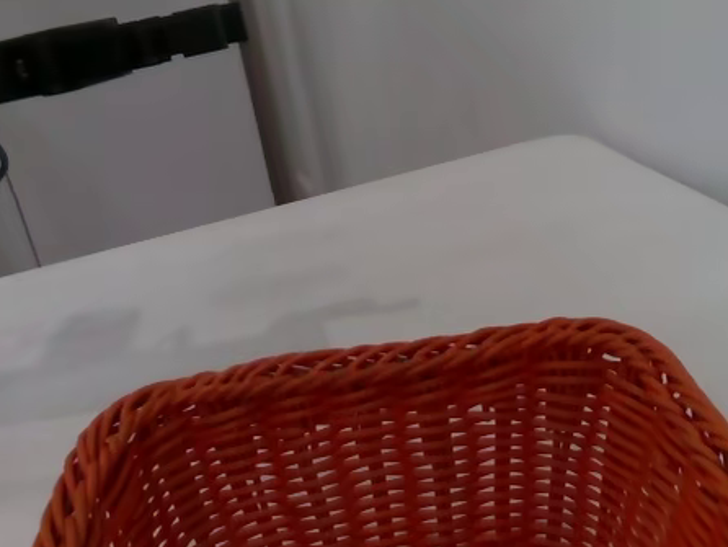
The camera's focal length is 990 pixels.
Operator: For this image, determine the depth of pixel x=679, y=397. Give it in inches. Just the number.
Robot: 12.8
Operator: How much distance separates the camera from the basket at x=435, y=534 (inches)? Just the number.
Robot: 14.9
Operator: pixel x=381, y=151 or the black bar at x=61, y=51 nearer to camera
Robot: black bar at x=61, y=51
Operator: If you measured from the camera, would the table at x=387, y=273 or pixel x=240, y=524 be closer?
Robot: pixel x=240, y=524
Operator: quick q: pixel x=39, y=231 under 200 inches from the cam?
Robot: Yes
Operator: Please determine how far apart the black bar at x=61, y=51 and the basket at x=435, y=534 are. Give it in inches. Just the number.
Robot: 10.2
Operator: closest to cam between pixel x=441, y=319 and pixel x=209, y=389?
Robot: pixel x=209, y=389
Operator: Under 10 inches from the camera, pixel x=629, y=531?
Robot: No
